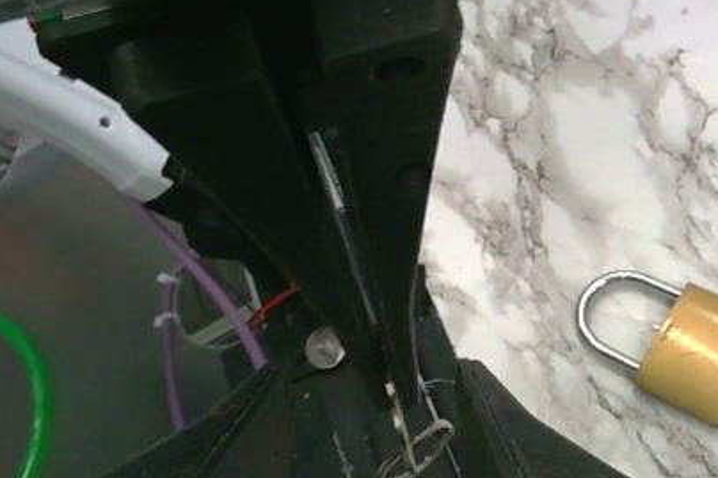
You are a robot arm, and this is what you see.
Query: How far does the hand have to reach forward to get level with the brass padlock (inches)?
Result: For the fingertips to be even with the brass padlock, the arm must advance 4.8 inches.
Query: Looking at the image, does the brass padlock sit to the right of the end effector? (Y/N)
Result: Y
